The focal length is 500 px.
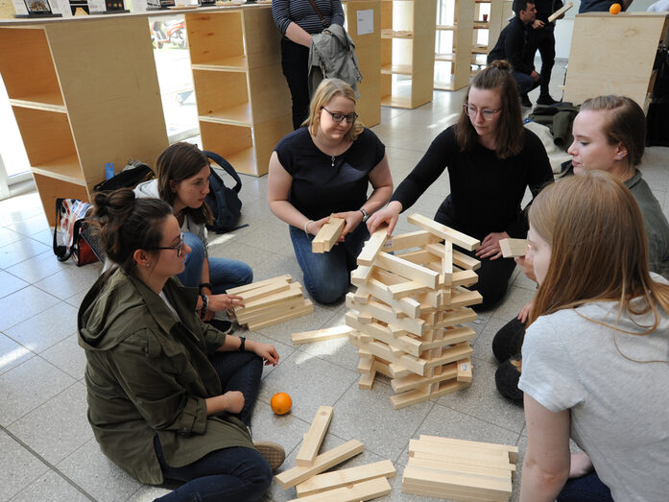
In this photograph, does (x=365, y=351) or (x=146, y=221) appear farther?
(x=365, y=351)

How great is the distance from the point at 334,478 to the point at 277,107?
158 inches

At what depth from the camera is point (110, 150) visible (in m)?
3.71

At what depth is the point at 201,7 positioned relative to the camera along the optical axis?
4.47 metres

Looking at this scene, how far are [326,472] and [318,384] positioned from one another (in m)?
0.50

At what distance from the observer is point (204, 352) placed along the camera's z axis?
2078 millimetres

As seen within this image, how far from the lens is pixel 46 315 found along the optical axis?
2941mm

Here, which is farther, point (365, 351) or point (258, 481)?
point (365, 351)

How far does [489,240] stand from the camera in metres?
2.82

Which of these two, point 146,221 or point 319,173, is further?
point 319,173

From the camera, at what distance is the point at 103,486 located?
74.3 inches

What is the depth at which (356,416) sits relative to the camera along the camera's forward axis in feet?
7.09

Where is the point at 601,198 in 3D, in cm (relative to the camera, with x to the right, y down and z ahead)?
(59, -12, 109)

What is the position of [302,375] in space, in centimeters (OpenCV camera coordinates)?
(-15, 60, 240)

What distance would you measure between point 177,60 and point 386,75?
327 cm

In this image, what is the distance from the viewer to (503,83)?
7.74 ft

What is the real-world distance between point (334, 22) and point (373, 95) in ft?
5.88

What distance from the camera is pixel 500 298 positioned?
2925mm

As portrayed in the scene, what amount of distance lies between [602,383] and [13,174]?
5.53 meters

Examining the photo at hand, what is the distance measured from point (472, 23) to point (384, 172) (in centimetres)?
640

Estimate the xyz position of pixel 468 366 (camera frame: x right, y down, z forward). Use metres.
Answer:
(0.61, 0.52, 2.25)

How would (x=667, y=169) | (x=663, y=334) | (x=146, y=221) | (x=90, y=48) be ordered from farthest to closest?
(x=667, y=169) > (x=90, y=48) > (x=146, y=221) > (x=663, y=334)

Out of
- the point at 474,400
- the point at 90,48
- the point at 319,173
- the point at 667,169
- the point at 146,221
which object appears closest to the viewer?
the point at 146,221
